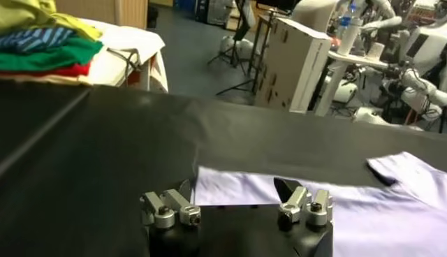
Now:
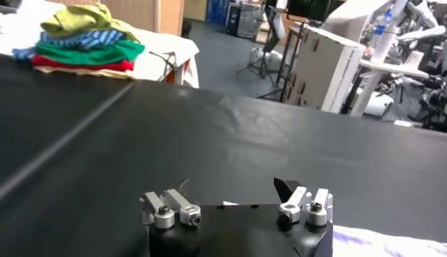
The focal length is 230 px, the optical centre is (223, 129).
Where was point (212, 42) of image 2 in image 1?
[181, 30]
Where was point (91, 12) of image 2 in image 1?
[28, 5]
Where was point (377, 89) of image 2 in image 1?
[343, 78]
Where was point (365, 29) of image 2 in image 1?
[331, 17]
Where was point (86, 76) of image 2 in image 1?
[29, 83]
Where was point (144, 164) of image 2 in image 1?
[99, 197]
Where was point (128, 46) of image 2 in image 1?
[80, 45]
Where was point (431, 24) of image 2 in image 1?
[389, 14]
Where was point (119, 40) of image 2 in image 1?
[69, 39]
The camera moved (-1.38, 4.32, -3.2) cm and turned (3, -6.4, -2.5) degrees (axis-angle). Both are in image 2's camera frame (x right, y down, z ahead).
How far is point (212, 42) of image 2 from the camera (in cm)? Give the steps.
Same point in image 1: (181, 30)
Lens distortion: small
With the camera's turn undone = (181, 30) rotated by (-3, 6.4, 2.5) degrees = (212, 44)
Disparity in y = 44 − 42 = 2 px, too small to triangulate
Depth by eye ≈ 485.5 cm
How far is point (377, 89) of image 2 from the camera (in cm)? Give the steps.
Same point in image 1: (343, 78)
Lens distortion: small
With the camera's turn undone = (343, 78) rotated by (-3, 6.4, 2.5) degrees = (378, 94)
Disparity in y = 94 − 89 = 5 px, too small to triangulate
Depth by eye ≈ 203.7 cm
